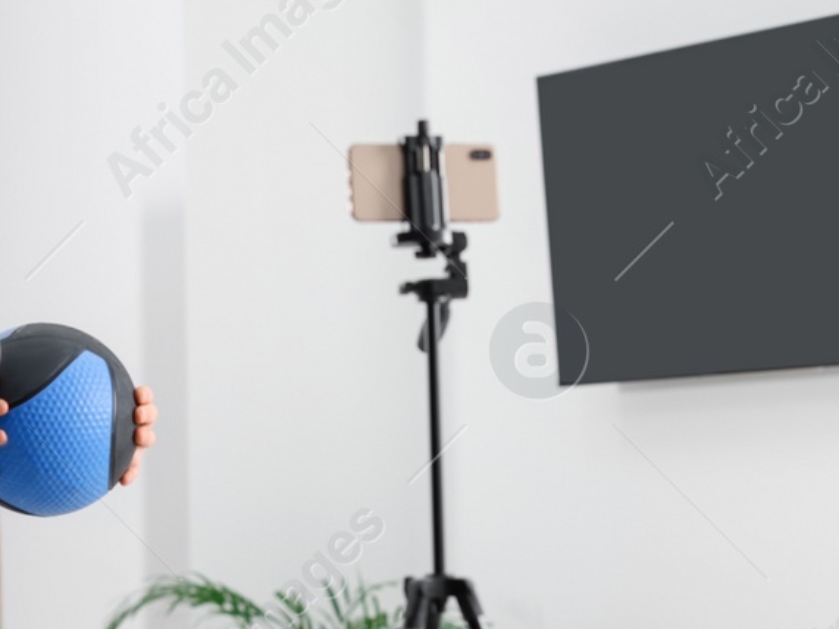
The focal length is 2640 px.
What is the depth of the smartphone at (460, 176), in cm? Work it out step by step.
Edges: (349, 183), (497, 181)
Physical span across the line of sight ≈ 13.3 cm
Span in the image = sqrt((497 - 349)^2 + (183 - 181)^2) = 148 px
Depth = focal length * physical span / span in the image = 2640 * 13.3 / 148 = 237.2 cm
